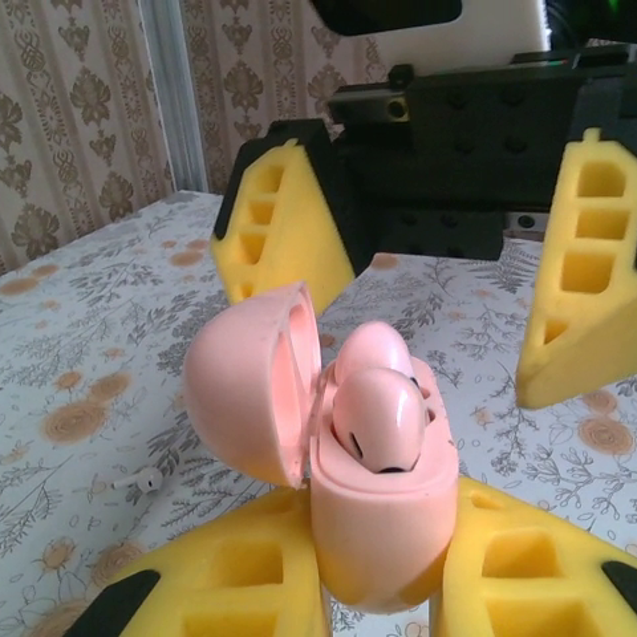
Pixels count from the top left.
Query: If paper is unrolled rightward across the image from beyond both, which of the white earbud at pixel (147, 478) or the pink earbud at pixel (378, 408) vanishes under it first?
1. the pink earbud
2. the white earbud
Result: 2
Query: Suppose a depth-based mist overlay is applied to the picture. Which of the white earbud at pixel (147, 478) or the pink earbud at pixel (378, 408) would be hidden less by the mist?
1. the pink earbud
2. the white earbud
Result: 1
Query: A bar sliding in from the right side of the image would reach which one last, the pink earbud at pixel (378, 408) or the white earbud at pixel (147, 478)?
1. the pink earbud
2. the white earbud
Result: 2
